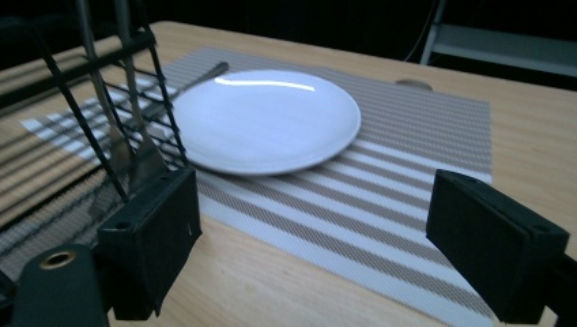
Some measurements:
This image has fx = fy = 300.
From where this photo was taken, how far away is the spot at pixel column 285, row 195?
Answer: Maybe 24.2 centimeters.
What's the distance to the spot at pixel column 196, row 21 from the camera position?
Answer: Around 145.6 centimeters.
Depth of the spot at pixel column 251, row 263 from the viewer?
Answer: Roughly 19.6 centimeters from the viewpoint.
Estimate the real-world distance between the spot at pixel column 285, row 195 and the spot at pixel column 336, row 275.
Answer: Around 7.8 centimeters.
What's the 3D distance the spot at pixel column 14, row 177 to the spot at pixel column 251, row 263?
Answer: My estimate is 23.7 centimeters.
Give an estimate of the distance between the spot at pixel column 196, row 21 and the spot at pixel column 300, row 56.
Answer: 120.3 centimeters or so.
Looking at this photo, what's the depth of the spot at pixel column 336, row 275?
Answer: About 18.9 centimeters from the camera.
